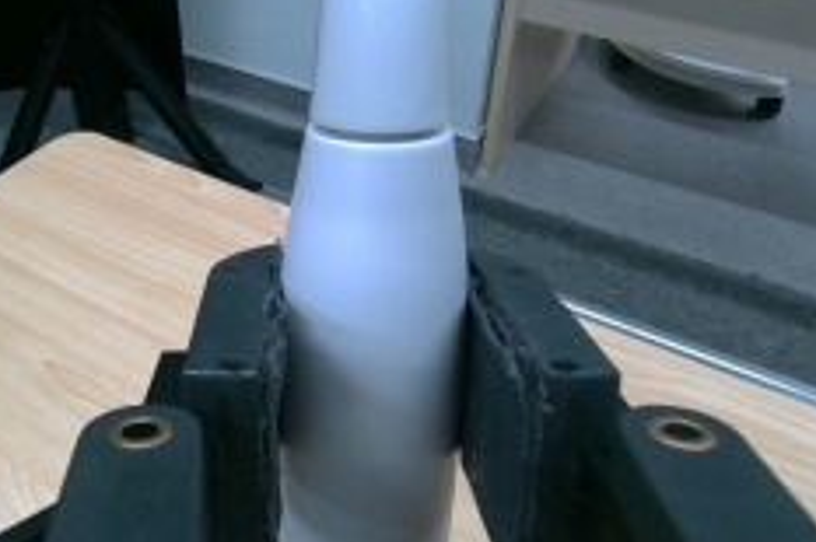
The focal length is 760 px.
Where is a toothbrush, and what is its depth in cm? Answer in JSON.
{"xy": [376, 277], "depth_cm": 8.3}
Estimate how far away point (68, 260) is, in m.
0.47
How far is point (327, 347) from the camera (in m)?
0.09
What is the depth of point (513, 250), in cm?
131.7
